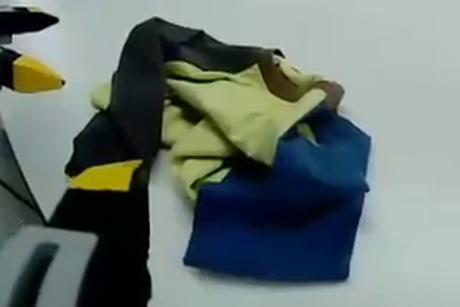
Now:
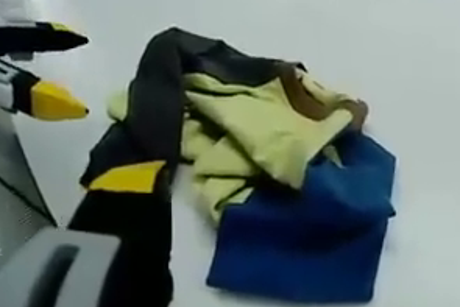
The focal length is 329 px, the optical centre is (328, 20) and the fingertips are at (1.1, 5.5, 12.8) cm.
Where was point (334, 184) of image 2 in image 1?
[309, 162]
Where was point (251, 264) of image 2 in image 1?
[227, 242]
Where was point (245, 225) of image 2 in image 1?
[221, 203]
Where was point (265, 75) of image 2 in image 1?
[244, 62]
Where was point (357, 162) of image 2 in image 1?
[332, 140]
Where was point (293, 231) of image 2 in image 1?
[267, 208]
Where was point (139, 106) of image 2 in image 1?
[122, 95]
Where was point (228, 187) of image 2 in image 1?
[205, 168]
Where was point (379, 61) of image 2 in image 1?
[358, 48]
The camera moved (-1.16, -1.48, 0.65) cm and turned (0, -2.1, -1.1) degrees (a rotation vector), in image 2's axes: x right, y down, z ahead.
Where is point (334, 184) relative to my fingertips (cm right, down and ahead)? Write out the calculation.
Same point in image 1: (309, 162)
Lens distortion: too large to triangulate
Estimated depth ≈ 18.8 cm
Right of the camera ≈ 0.4 cm
Down from the camera ≈ 10.3 cm
Offset = (right, down, depth) - fingertips = (0.4, 10.3, 18.8) - (1.1, 5.5, 12.8) = (-0.7, 4.8, 6.0) cm
Between the fingers? no
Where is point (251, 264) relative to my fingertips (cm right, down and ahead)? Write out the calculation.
Same point in image 1: (227, 242)
Lens distortion: too large to triangulate
Estimated depth ≈ 16.4 cm
Right of the camera ≈ -4.9 cm
Down from the camera ≈ 15.6 cm
Offset = (right, down, depth) - fingertips = (-4.9, 15.6, 16.4) - (1.1, 5.5, 12.8) = (-6.0, 10.1, 3.6) cm
Between the fingers? no
